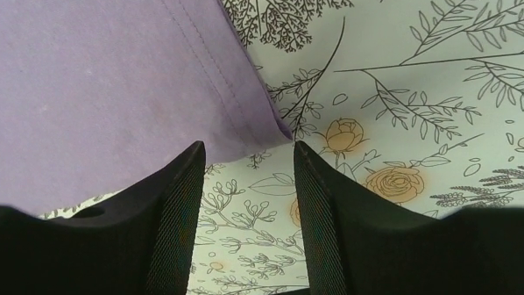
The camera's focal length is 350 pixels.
For alignment with the lavender cloth @ (x=109, y=61), would you move the gripper left or right?
left
The lavender cloth @ (x=109, y=61) — how far ahead of the fingertips along the approach axis? Give it in centimetres.
roughly 3.0 centimetres
